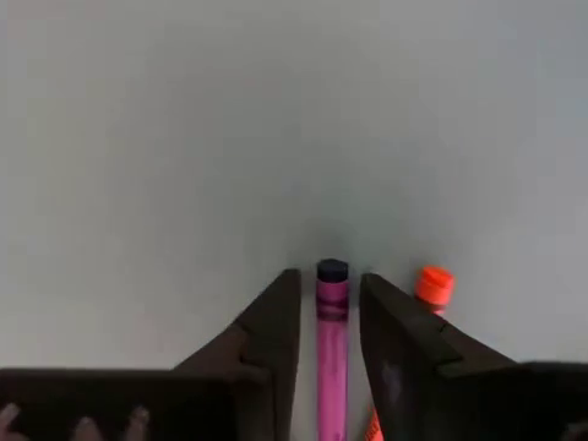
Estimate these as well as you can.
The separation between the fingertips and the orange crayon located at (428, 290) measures 0.03 meters.
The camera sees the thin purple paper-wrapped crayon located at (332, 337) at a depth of 0.10 meters.
